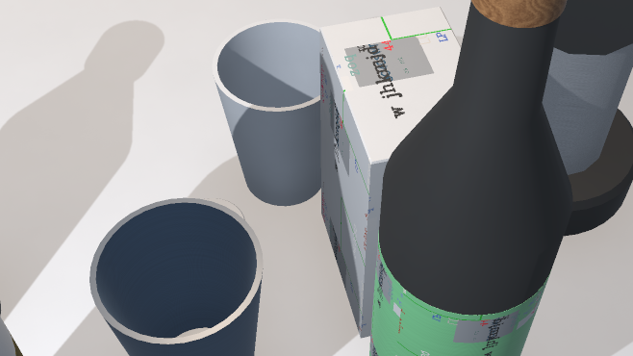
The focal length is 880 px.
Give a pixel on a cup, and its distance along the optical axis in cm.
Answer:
[183,293], 49.5 cm

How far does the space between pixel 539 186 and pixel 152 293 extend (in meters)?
0.24

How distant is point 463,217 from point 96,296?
185mm

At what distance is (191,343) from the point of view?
39.9 centimetres

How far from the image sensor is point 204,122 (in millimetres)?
628

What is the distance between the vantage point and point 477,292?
0.34 meters

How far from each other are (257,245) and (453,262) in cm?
12.6

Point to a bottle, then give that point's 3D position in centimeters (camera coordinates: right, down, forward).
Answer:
(475, 196), at (5.7, 0.7, 31.6)

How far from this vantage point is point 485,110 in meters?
0.30

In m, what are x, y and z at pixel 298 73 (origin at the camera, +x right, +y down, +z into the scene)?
(-0.011, -0.067, 0.564)

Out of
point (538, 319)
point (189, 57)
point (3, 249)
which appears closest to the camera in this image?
point (538, 319)

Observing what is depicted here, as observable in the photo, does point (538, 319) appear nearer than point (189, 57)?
Yes

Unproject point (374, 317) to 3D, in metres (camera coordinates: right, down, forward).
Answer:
(0.028, 0.067, 0.424)

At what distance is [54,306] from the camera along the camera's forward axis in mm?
535

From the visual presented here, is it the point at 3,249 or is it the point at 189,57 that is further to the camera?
the point at 189,57

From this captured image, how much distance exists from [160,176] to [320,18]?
0.19m

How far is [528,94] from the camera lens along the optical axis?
292 mm

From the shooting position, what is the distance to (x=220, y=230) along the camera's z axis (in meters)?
0.45

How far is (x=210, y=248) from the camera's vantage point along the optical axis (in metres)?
0.47
